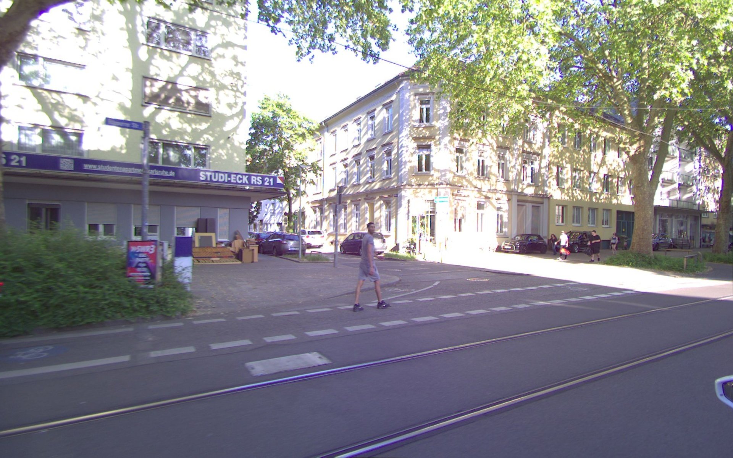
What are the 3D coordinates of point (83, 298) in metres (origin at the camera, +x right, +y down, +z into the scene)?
(-4.73, 1.06, 6.21)

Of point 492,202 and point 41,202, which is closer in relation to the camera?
point 41,202

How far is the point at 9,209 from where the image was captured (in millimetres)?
15149

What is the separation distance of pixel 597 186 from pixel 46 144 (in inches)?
1681

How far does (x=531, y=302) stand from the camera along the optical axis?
8.57 m

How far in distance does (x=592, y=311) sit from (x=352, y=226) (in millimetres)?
27874

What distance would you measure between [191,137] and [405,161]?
1474 cm

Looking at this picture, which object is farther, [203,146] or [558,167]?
[558,167]

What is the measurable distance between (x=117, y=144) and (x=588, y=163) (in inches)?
1520

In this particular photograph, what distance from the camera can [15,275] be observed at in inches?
239

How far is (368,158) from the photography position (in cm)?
3251

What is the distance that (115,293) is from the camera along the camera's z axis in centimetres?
669

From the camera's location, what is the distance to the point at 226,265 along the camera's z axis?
1561cm

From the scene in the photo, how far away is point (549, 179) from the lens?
3367 cm

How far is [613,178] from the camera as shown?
3934 centimetres

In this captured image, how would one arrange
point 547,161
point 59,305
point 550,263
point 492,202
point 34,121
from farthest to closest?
point 547,161 → point 492,202 → point 550,263 → point 34,121 → point 59,305

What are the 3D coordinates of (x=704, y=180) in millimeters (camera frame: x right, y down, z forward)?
(46803, -6842, 52522)

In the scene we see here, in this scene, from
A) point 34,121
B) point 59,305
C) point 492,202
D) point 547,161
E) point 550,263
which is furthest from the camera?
point 547,161

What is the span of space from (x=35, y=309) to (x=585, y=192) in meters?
40.7

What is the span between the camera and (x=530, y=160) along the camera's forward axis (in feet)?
109

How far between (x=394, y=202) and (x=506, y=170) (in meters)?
9.94

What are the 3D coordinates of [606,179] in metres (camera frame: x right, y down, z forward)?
(24.77, -5.20, 39.18)
